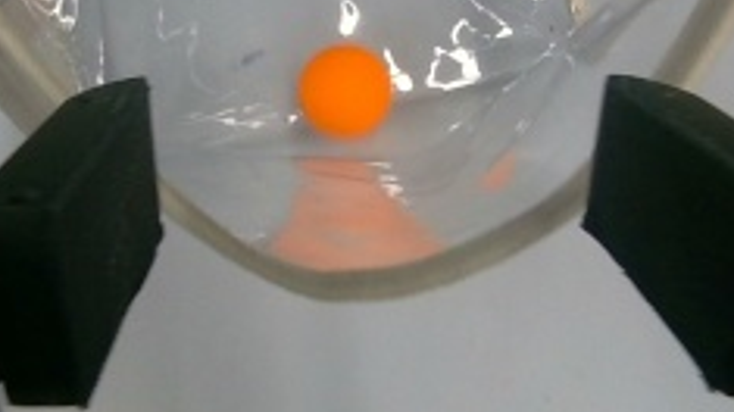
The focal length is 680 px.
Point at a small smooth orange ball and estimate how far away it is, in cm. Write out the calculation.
Position in the image: (345, 88)
Edge pixels: (339, 44), (350, 137)
Apparent size = sqrt((350 - 339)**2 + (137 - 44)**2) = 94 px
True size ~ 4.1 cm
Depth = focal length * true size / apparent size = 680 * 4.1 / 94 = 29.7 cm
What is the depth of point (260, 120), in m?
0.315
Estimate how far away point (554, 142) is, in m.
0.313
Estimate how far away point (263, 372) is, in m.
0.306
